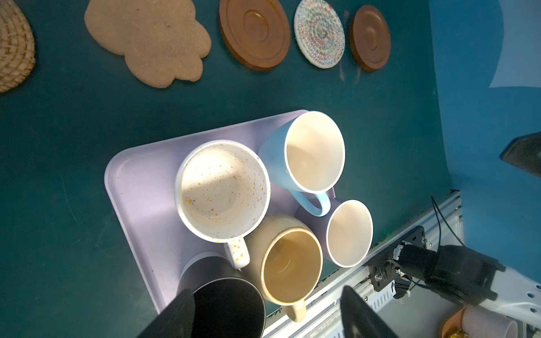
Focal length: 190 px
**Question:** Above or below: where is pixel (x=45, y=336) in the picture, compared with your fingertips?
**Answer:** Below.

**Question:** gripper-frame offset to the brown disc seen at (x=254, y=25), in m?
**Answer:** 0.013 m left; 0.159 m up; 0.275 m forward.

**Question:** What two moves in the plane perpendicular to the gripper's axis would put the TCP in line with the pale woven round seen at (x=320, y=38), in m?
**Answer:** 0.095 m right; 0.153 m up.

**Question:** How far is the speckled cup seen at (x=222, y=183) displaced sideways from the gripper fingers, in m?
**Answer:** 0.057 m left.

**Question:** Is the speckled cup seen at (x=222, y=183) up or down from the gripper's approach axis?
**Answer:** Down.

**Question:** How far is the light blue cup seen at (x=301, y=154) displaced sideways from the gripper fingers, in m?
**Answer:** 0.053 m right.

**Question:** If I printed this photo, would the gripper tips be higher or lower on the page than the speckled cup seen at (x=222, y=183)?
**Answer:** Lower.

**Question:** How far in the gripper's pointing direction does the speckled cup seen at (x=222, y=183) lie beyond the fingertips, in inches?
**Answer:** 6.7 in.

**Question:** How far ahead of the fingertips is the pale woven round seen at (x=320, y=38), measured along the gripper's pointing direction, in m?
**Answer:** 0.326 m.

